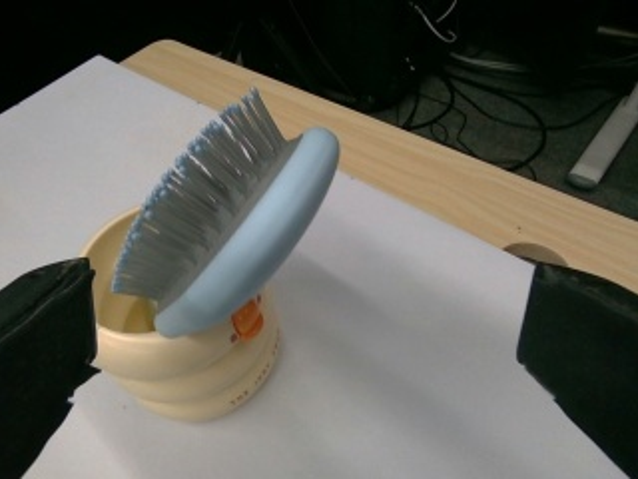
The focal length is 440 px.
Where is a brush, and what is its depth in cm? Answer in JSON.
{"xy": [230, 208], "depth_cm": 12.0}
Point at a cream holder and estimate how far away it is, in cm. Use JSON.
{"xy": [190, 374], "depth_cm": 20.6}
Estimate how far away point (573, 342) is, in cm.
7.5
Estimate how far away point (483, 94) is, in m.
1.472
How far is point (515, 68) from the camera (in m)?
1.481
